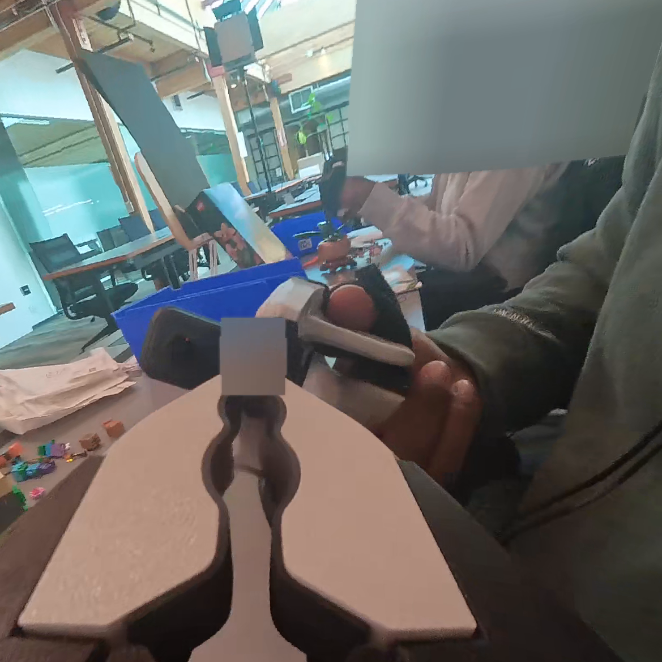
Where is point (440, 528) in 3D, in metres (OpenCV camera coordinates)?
(0.018, 0.035, 0.078)

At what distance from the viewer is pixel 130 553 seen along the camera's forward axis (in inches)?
2.48

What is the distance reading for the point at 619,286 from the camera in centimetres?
25.4

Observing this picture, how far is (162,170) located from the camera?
1125 mm

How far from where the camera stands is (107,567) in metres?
0.06

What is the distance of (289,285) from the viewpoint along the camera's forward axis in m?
0.17

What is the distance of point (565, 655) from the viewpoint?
0.06m

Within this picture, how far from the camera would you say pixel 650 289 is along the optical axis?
0.23m

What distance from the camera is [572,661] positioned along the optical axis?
59 millimetres

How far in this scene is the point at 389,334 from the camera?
17.9 centimetres
